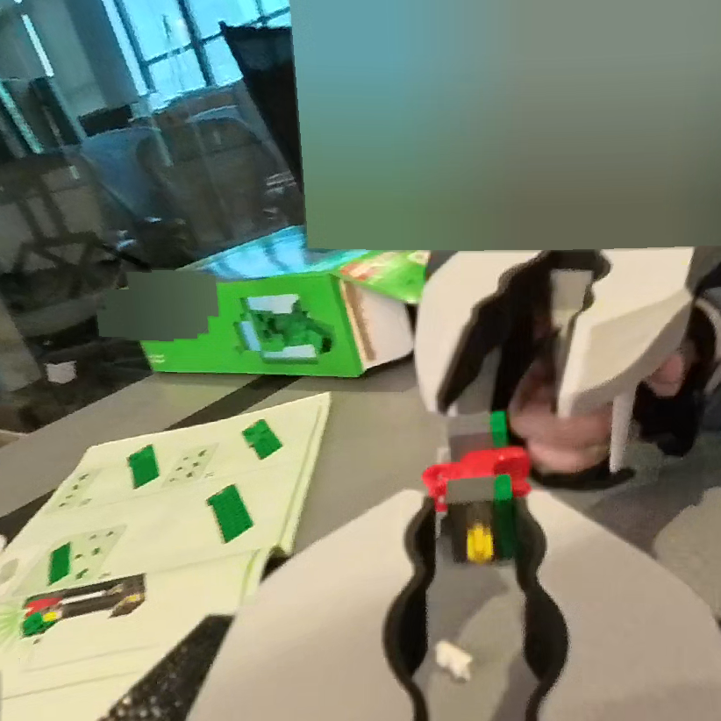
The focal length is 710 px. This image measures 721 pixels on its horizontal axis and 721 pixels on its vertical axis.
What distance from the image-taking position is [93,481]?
0.482m

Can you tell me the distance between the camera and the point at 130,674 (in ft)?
0.851

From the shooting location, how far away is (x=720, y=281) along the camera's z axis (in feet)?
0.677

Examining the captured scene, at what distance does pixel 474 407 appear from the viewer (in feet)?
0.746

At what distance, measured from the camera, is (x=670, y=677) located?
0.074 m

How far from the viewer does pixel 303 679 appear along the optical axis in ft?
0.262

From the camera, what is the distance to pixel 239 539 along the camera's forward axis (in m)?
0.353

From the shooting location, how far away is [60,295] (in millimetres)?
3574
